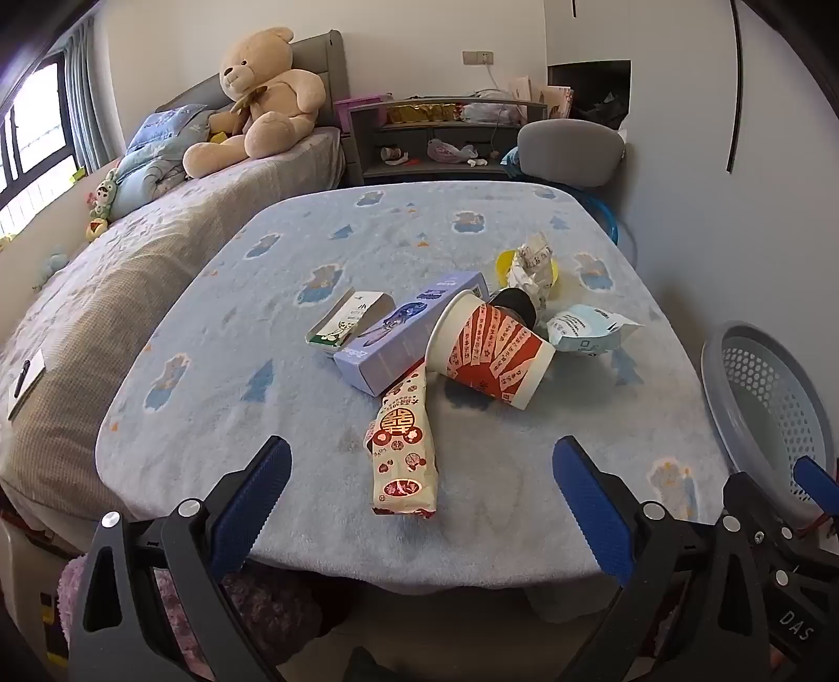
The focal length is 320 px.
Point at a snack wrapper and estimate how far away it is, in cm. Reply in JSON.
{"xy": [397, 439], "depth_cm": 18.5}
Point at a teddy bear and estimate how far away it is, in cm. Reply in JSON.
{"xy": [278, 100], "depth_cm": 104.7}
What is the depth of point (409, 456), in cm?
17.7
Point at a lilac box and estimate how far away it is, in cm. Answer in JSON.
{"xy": [391, 347], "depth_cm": 24.2}
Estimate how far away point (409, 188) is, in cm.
59.8
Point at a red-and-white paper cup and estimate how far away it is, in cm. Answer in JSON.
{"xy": [479, 347], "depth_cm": 21.4}
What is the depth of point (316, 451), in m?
0.23
